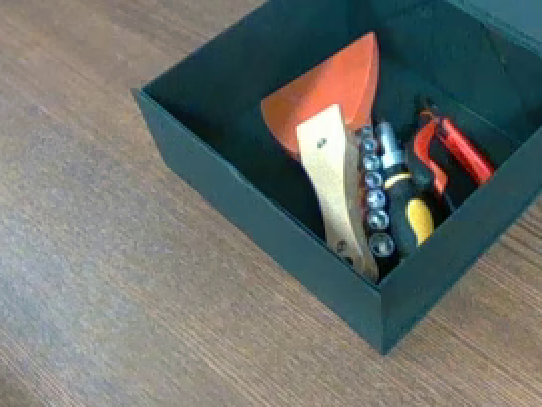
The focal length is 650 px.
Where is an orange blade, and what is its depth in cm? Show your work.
Position in the image: (338, 81)
Opposite edges: (276, 136), (378, 72)
Size in the image = sqrt((378 - 276)^2 + (136 - 72)^2) = 120 px
Actual size ≈ 8.2 cm
Distance from the camera = focal length * actual size / size in the image = 650 * 8.2 / 120 = 44.4 cm
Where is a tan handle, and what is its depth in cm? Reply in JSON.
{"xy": [330, 155], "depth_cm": 40.5}
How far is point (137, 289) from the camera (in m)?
0.407
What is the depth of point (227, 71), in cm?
42.8
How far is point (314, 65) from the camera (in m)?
0.486
